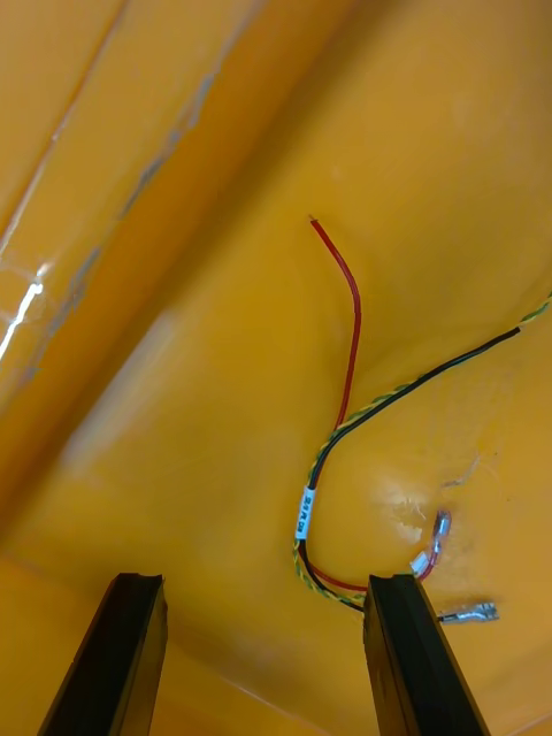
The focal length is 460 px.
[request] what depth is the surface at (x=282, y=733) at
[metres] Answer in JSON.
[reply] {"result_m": 0.223}
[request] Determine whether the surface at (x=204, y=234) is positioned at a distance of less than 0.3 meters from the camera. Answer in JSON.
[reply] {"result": true}
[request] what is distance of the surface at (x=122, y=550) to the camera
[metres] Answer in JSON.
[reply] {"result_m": 0.191}
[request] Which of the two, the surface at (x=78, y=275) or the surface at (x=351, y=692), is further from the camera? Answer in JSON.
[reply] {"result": "surface at (x=351, y=692)"}
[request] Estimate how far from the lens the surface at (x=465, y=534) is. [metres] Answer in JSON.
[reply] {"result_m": 0.177}
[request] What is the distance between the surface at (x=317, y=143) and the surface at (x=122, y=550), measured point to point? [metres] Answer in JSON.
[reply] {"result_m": 0.172}
